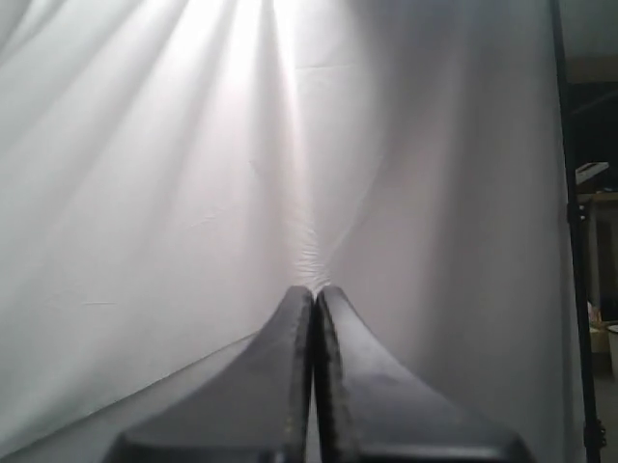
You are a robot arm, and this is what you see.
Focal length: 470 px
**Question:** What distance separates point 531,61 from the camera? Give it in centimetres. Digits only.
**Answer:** 93.0

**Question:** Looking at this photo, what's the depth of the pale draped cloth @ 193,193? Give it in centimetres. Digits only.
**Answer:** 89.9

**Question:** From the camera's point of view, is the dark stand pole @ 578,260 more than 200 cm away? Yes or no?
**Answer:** no

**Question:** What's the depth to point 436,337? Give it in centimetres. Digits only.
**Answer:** 93.3

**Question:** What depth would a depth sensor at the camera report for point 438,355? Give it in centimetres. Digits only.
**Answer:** 93.4

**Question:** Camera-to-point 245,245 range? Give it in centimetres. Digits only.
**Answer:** 90.4

